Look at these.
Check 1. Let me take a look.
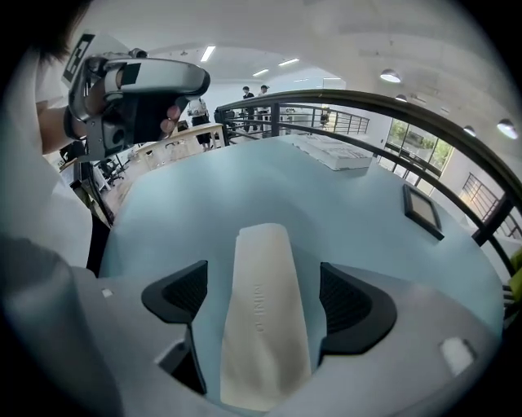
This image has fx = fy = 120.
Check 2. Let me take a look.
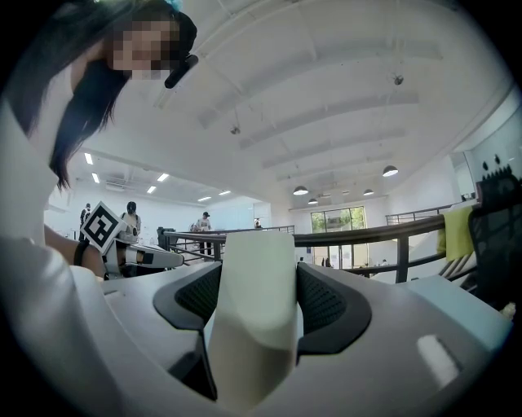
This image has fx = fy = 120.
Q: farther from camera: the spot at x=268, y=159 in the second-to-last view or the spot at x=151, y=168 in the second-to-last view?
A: the spot at x=151, y=168 in the second-to-last view
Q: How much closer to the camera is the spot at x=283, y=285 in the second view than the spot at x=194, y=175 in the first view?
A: 21.9 centimeters
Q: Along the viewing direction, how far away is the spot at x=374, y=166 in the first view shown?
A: ~32.2 centimeters
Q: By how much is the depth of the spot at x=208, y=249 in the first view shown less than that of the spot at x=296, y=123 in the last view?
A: 262.4 centimeters
